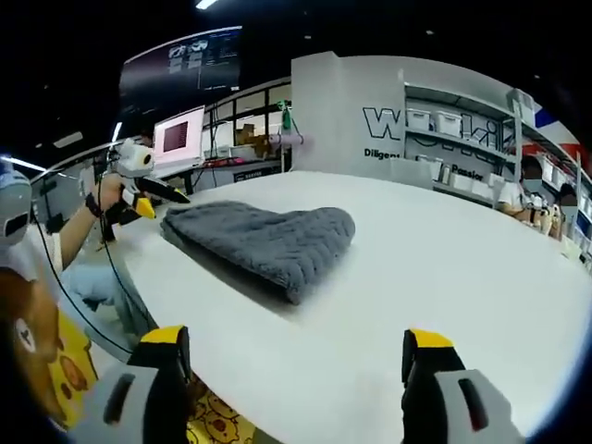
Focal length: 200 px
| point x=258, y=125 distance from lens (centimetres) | 368.0 |
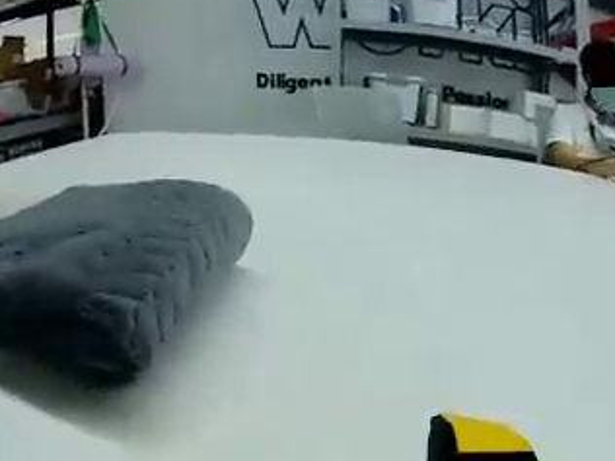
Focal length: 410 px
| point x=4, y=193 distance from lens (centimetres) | 50.3 |
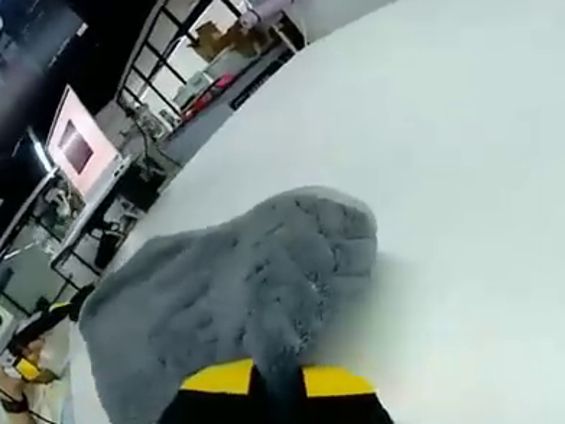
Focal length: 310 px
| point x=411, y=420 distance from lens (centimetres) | 9.1 |
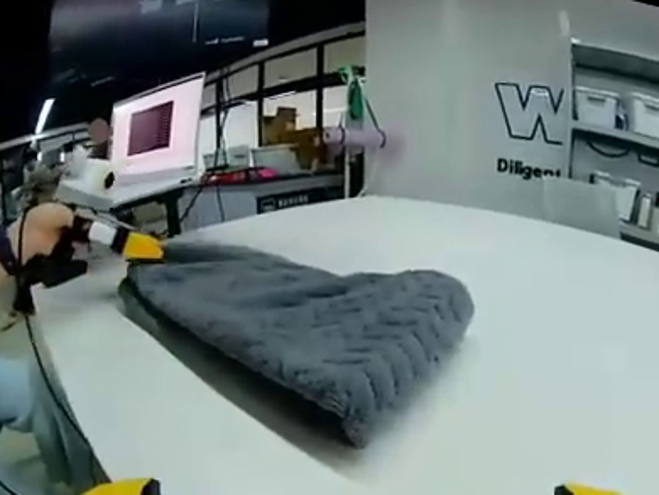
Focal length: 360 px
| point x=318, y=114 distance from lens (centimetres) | 405.2 |
